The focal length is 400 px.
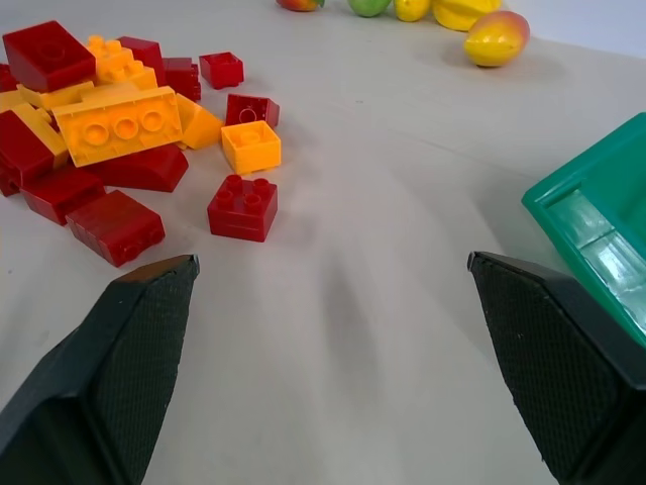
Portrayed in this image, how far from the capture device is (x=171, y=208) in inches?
9.40

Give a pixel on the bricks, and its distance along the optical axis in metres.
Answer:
(122, 125), 0.227 metres

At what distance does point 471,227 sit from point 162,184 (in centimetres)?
19.0

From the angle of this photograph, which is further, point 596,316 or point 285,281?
point 285,281

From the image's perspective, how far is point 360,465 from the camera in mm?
140

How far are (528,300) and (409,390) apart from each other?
9.8 centimetres

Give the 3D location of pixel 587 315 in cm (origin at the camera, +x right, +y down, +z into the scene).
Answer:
(4.5, 1.2, 6.6)

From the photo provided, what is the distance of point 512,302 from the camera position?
83 millimetres

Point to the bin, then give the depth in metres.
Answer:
[596, 202], 0.208 metres

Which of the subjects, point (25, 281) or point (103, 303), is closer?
point (103, 303)

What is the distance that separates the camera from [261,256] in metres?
0.22

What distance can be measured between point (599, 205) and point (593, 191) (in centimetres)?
1.1

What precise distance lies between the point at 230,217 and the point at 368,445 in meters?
0.13

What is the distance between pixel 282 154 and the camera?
0.948 feet

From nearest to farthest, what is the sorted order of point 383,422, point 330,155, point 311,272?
point 383,422, point 311,272, point 330,155

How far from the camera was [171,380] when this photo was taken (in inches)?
3.21

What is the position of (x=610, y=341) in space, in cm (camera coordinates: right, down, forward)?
(4.5, 1.5, 6.1)

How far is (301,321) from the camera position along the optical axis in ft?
0.61

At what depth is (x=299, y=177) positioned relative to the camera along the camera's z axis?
27.0cm
